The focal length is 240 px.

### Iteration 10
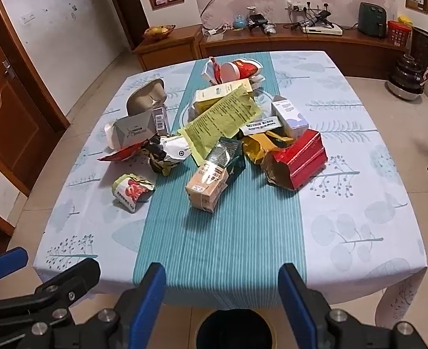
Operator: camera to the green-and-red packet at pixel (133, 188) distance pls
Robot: 36.5 centimetres
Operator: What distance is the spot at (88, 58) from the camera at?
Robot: 243.5 centimetres
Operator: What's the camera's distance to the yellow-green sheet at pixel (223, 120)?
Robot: 40.6 centimetres

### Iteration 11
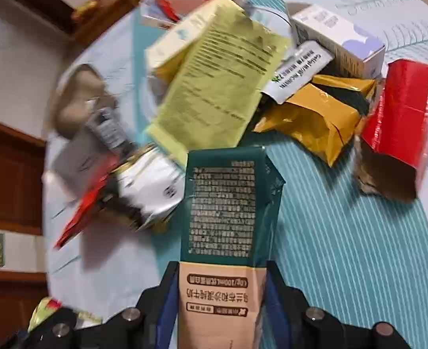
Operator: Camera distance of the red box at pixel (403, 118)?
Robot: 11.0 centimetres
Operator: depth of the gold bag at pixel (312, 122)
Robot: 15.9 centimetres
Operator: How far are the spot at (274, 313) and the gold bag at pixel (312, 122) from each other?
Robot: 12.8 centimetres

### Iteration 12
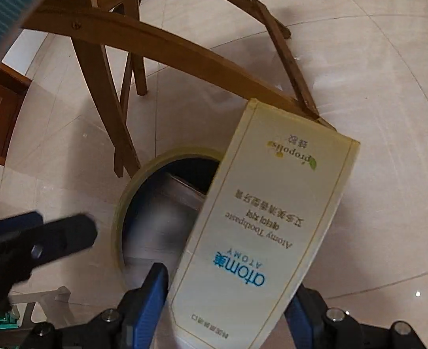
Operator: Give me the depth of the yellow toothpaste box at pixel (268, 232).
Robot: 8.6 centimetres
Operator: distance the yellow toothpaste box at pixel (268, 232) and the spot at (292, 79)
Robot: 40.0 centimetres

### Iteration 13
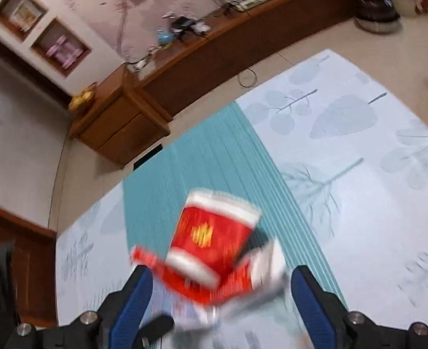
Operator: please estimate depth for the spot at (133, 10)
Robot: 131.3 centimetres
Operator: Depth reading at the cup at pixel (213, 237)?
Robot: 19.4 centimetres
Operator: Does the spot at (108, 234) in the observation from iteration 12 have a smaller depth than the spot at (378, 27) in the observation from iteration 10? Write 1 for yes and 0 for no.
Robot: 1
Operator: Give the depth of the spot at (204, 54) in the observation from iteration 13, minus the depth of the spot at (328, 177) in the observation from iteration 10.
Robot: 99.6 centimetres
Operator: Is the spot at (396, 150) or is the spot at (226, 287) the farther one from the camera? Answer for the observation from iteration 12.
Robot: The spot at (396, 150)
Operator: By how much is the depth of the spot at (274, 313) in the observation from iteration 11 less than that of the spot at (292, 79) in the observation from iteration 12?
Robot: 32.5 centimetres
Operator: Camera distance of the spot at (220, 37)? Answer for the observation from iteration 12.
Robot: 68.0 centimetres
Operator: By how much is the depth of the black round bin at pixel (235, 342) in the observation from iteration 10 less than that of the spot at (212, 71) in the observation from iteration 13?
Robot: 76.4 centimetres
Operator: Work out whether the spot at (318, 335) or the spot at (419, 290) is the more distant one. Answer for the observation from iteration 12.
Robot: The spot at (419, 290)
